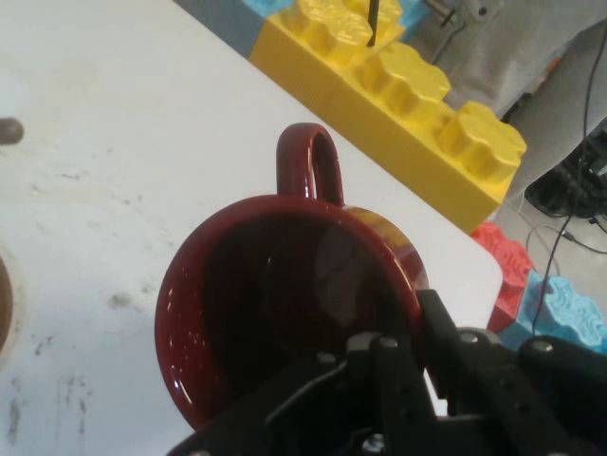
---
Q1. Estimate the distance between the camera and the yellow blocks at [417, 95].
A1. Approx. 85.5 cm.

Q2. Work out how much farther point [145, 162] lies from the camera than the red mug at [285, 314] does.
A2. Approx. 21.9 cm.

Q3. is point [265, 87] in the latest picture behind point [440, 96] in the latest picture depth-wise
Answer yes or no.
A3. No.

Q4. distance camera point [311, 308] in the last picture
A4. Approx. 23.8 cm.

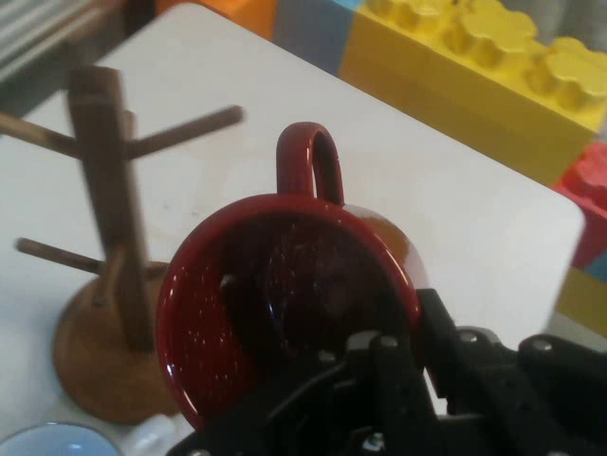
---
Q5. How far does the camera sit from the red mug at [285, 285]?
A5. Approx. 24.0 cm.

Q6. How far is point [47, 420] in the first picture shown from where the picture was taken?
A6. Approx. 31.3 cm.

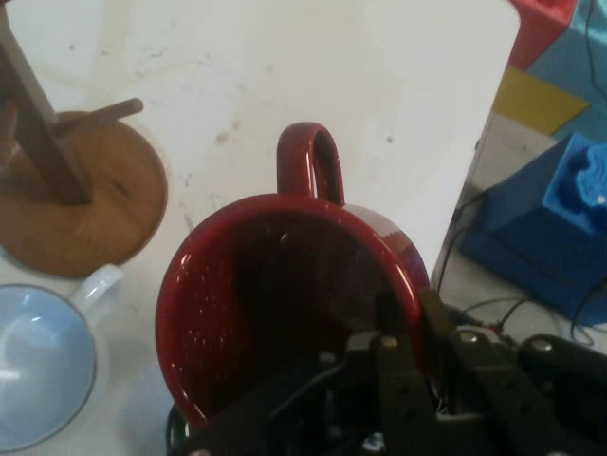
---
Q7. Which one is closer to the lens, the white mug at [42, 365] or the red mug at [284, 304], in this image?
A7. The red mug.

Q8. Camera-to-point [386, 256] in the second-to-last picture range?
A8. Approx. 16.9 cm.

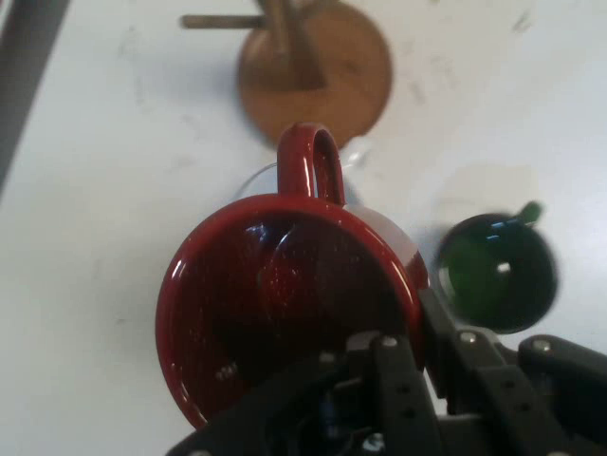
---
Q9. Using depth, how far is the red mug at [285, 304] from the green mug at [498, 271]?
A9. Approx. 29.9 cm.

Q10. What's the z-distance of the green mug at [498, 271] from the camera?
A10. Approx. 48.6 cm.

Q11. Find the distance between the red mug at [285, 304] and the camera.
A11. Approx. 24.1 cm.

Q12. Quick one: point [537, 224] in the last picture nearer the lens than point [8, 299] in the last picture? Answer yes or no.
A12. Yes.

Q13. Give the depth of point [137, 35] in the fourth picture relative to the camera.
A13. Approx. 58.3 cm.

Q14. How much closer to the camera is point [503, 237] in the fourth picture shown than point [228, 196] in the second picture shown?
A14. 14.3 cm.

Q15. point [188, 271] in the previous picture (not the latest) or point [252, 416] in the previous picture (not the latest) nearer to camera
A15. Point [252, 416] in the previous picture (not the latest).

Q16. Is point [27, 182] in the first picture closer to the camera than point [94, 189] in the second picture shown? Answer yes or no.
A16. No.

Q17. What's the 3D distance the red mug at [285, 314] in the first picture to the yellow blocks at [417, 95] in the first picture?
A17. Approx. 68.0 cm.

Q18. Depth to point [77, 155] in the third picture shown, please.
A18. Approx. 51.0 cm.

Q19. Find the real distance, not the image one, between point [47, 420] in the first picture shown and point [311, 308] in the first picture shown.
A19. Approx. 17.4 cm.

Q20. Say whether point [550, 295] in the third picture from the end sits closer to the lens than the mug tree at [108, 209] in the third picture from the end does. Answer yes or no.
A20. No.

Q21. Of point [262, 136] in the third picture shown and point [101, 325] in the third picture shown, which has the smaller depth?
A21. Point [101, 325] in the third picture shown.

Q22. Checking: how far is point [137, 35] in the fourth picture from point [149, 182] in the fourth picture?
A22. Approx. 15.1 cm.

